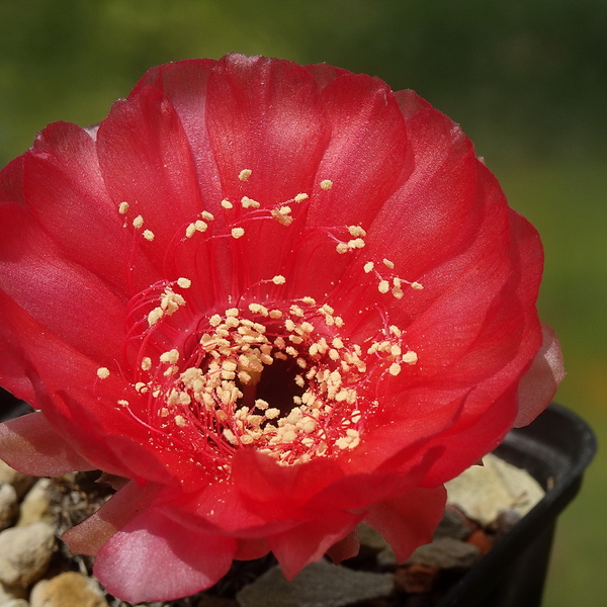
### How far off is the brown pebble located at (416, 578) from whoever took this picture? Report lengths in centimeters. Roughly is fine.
Close to 18 cm.

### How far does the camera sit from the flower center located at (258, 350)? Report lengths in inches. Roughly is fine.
Approximately 7 in.

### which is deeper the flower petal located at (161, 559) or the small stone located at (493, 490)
The small stone, I'd say.

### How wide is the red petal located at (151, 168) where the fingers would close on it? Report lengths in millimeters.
Best guess: 11 mm.

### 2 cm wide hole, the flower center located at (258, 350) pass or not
Nope.

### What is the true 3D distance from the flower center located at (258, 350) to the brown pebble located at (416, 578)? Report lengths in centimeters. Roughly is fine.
About 4 cm.

